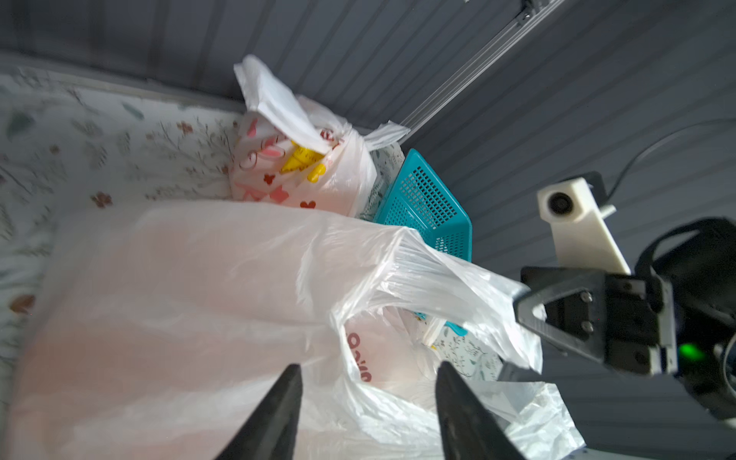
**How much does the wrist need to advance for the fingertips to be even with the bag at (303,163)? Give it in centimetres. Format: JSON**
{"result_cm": 29.0}

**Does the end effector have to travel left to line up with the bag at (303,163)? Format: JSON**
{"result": true}

